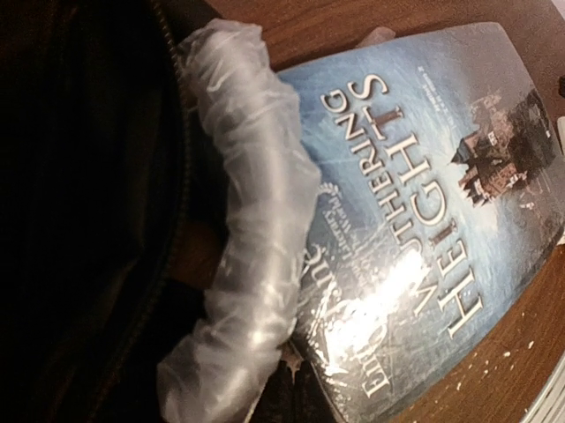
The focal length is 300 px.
1. I want to know how far the spot at pixel [244, 367] is from the camera. No need to be exact. Reply in plain English.
Looks like 67 mm.
2. Between the spot at pixel [267, 369] and the spot at pixel [420, 35], which is nearer the lens? Reply in plain English.
The nearer one is the spot at pixel [267, 369].
3. Need to know the nearer one: the spot at pixel [508, 265] or the spot at pixel [247, 138]. Reply in plain English.
The spot at pixel [247, 138] is in front.
4. What's the depth of the spot at pixel [375, 330] in this frame? No need to be exact. Reply in plain English.
103 mm from the camera.
